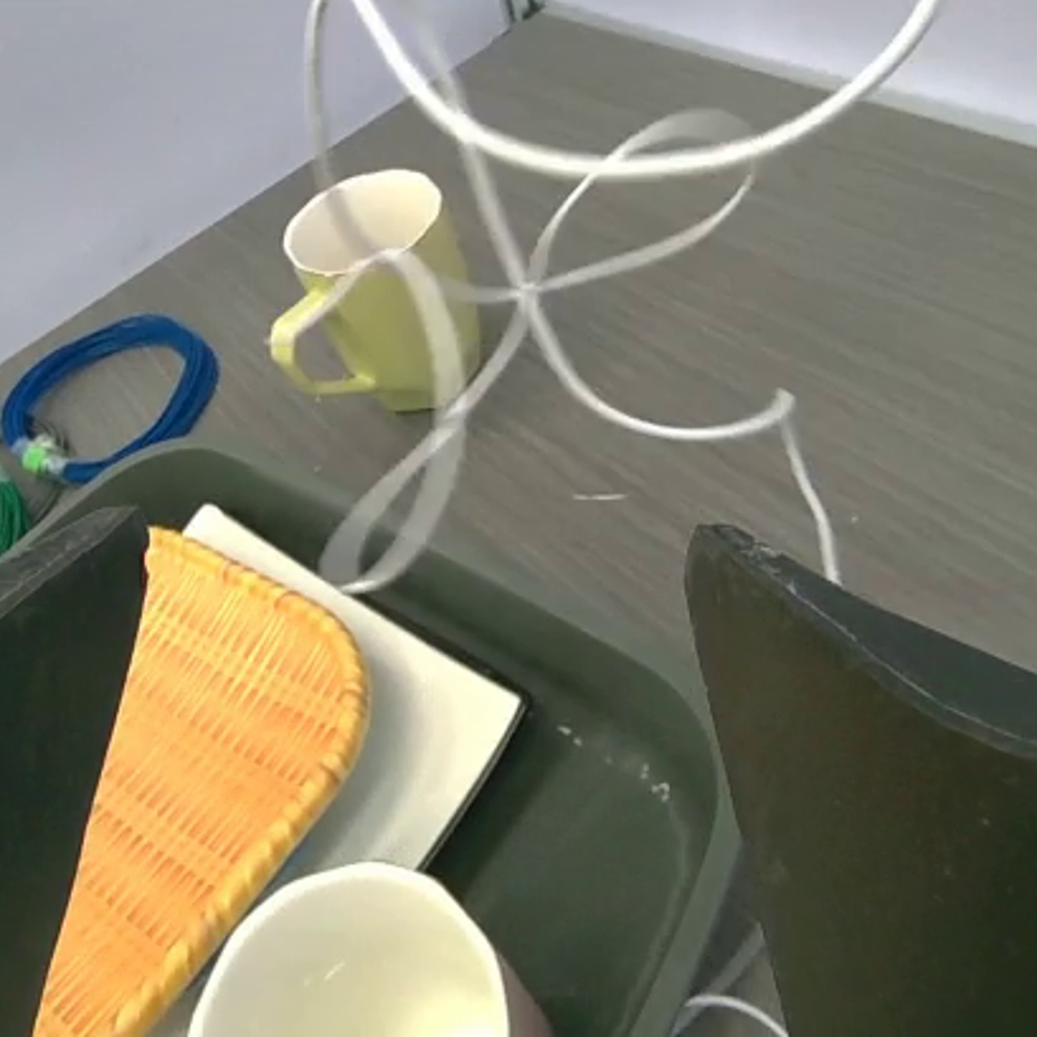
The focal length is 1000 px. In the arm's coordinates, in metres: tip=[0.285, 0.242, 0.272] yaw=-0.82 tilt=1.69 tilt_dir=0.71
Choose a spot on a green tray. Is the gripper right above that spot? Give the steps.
Green tray: pixel (592, 853)
Going straight down, the gripper lands: below the picture
Error right in the picture ~ -0.008 m
Error up in the picture ~ 0.061 m
Picture right, in the arm's axes = (cos(yaw), sin(yaw)) = (cos(-0.82), sin(-0.82)) = (0.682, -0.731)
Picture up, in the arm's axes = (-sin(yaw), cos(yaw)) = (0.731, 0.682)
Move = error right * picture right + error up * picture up = -0.008 * (0.682, -0.731) + 0.061 * (0.731, 0.682) = (0.039, 0.047) m
Goal = tip + move = (0.285, 0.242) + (0.039, 0.047) = (0.324, 0.289) m
Length of the move = sqrt(0.039**2 + 0.047**2) = 0.061 m
Lined up (within 0.02 m)? 0.061 >= 0.02, so no
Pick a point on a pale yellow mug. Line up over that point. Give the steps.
Pale yellow mug: pixel (379, 333)
Going straight down, the gripper lands: below the picture
Error right in the picture ~ -0.073 m
Error up in the picture ~ 0.296 m
Picture right, in the arm's axes = (cos(yaw), sin(yaw)) = (cos(-0.82), sin(-0.82)) = (0.682, -0.731)
Picture up, in the arm's axes = (-sin(yaw), cos(yaw)) = (0.731, 0.682)
Move = error right * picture right + error up * picture up = -0.073 * (0.682, -0.731) + 0.296 * (0.731, 0.682) = (0.167, 0.255) m
Goal = tip + move = (0.285, 0.242) + (0.167, 0.255) = (0.452, 0.497) m
Length of the move = sqrt(0.167**2 + 0.255**2) = 0.305 m
Lined up before moving (within 0.02 m)? 0.305 >= 0.02, so no
